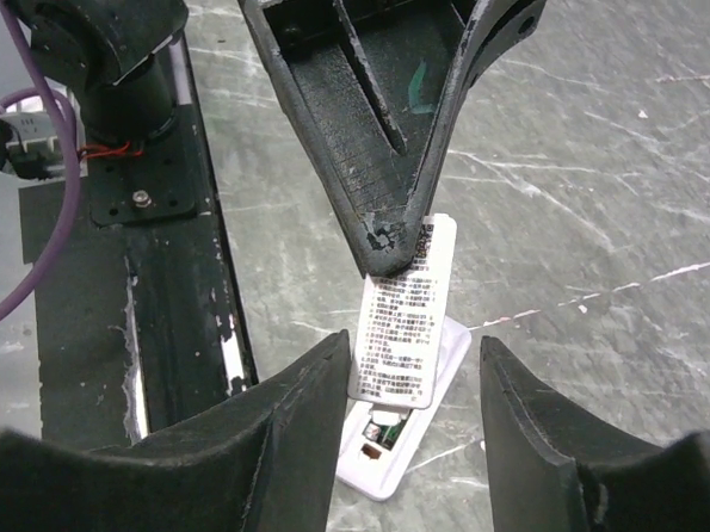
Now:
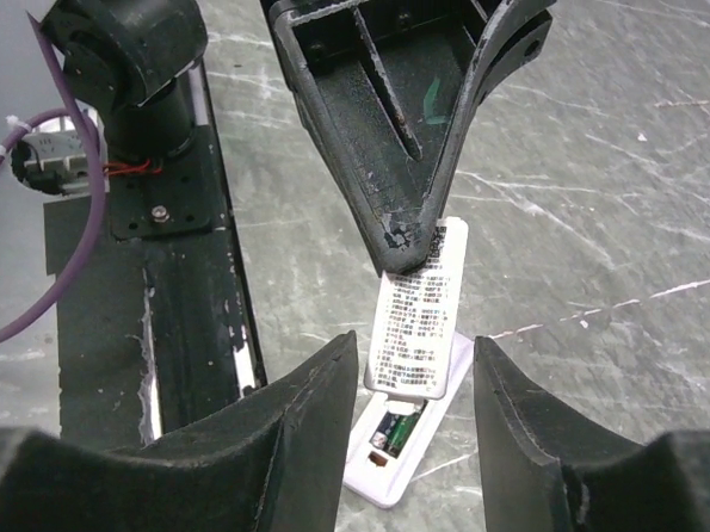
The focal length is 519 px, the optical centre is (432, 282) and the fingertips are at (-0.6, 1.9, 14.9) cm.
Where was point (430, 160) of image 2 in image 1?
[415, 153]
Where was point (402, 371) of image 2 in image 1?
[387, 379]
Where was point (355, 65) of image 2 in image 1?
[334, 48]
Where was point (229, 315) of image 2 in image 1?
[216, 304]
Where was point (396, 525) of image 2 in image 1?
[391, 518]
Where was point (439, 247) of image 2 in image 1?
[426, 247]
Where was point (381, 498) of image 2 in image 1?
[375, 490]
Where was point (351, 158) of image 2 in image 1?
[330, 152]
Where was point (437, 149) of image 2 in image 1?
[423, 141]
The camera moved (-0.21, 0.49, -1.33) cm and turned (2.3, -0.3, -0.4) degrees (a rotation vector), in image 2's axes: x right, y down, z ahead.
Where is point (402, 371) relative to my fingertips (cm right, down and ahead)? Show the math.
In image 1: (387, 379)
Lens distortion: small
Without the rotation = (387, 379) rotated by (-2.3, 0.3, 0.4) degrees = (389, 400)
Disparity in y = 400 − 371 = 29 px
Pixels from centre = 400 − 282 = 118 px
Depth = (focal length × move down − pixels from centre × move ahead) ÷ disparity = (519 × 0.49 − 118 × (-1.33)) ÷ 29 = (254.31 − (-156.94)) ÷ 29 = 411.25 ÷ 29 = 14.2 cm
Right of the camera = (x − centre x) × depth ÷ focal length = (402 − 432) × 14.2 ÷ 519 = -0.8 cm
Down from the camera = (y − centre y) × depth ÷ focal length = (371 − 282) × 14.2 ÷ 519 = 2.4 cm
From the fingertips = (right, down, depth) − fingertips = (-0.8, 2.4, 14.2) − (-0.6, 1.9, 14.9) = (-0.2, 0.5, -0.7) cm
Would closing now pinch that exact spot? yes
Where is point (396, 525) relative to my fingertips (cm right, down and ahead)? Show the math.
In image 1: (391, 518)
Lens distortion: small
Without the rotation = (391, 518) rotated by (-2.3, 0.3, 0.4) degrees = (391, 543)
Disparity in y = 543 − 525 = 18 px
Pixels from centre = 543 − 282 = 261 px
Depth = (focal length × move down − pixels from centre × move ahead) ÷ disparity = (519 × 0.49 − 261 × (-1.33)) ÷ 18 = (254.31 − (-347.13)) ÷ 18 = 601.44 ÷ 18 = 33.4 cm
Right of the camera = (x − centre x) × depth ÷ focal length = (396 − 432) × 33.4 ÷ 519 = -2.3 cm
Down from the camera = (y − centre y) × depth ÷ focal length = (525 − 282) × 33.4 ÷ 519 = 15.6 cm
From the fingertips = (right, down, depth) − fingertips = (-2.3, 15.6, 33.4) − (-0.6, 1.9, 14.9) = (-1.7, 13.7, 18.5) cm
Would closing now pinch that exact spot? no
